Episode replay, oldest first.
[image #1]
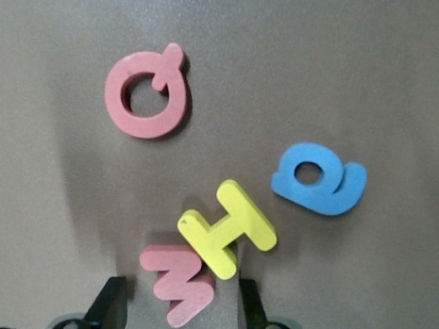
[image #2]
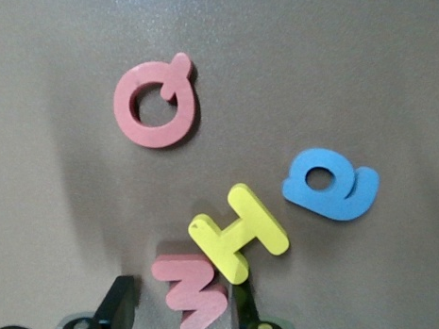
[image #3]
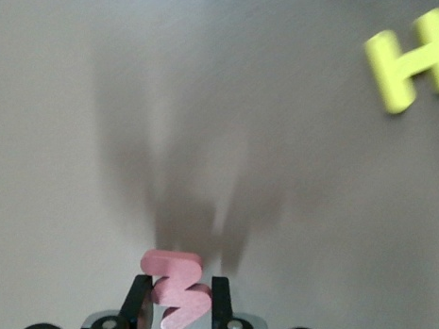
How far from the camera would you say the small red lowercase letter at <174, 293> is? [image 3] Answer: About 14.6 centimetres
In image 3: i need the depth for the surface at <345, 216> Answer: About 16.8 centimetres
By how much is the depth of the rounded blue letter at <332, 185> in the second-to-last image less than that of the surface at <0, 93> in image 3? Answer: 2.8 centimetres
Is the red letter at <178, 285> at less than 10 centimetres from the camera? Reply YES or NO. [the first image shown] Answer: NO
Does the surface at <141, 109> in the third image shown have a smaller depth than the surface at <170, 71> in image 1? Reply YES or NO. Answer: NO
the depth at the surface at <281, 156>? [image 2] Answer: About 14.7 centimetres
